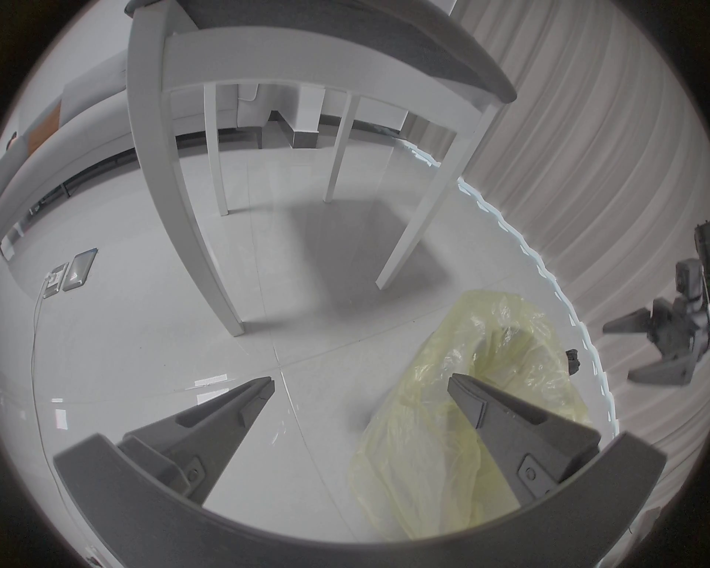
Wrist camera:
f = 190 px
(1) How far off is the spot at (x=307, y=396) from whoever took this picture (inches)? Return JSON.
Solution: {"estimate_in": 11.4}
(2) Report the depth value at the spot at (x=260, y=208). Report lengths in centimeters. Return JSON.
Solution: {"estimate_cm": 52.5}
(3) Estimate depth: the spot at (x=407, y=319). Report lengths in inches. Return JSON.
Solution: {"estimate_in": 17.1}
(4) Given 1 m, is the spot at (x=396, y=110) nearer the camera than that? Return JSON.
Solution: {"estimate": false}
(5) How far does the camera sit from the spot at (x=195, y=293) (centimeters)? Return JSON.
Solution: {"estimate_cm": 32.7}
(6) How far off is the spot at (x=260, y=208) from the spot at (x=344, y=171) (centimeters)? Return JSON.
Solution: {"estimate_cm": 49.1}
